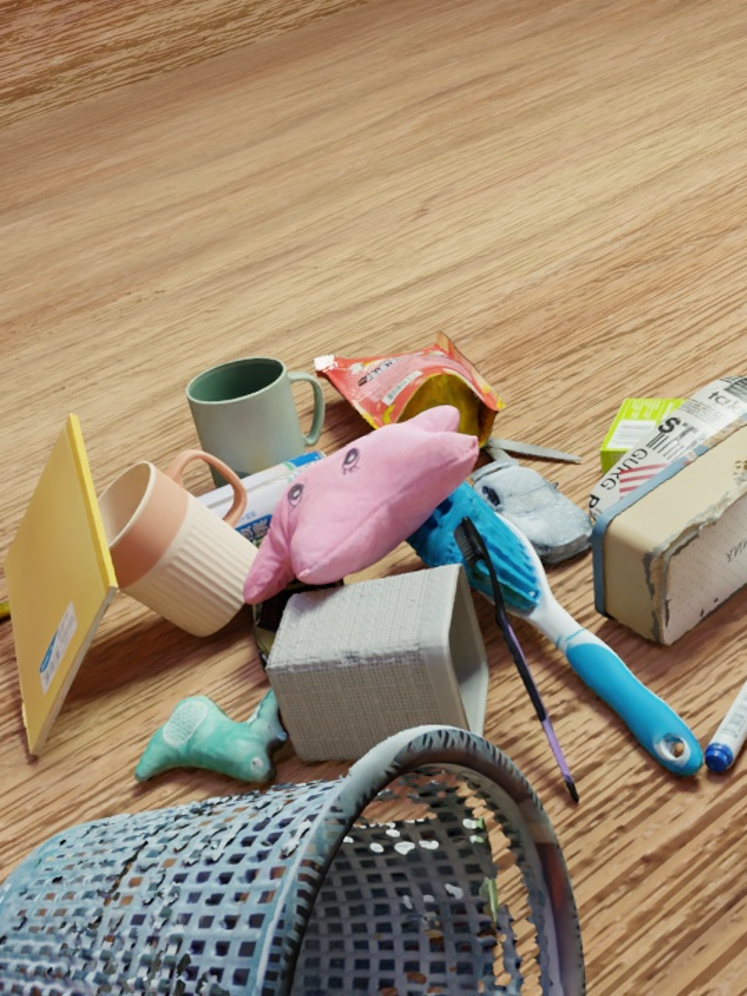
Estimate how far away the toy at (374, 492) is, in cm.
83.0
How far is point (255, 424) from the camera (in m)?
1.015
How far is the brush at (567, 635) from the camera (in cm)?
80.7
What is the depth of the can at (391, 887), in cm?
64.2
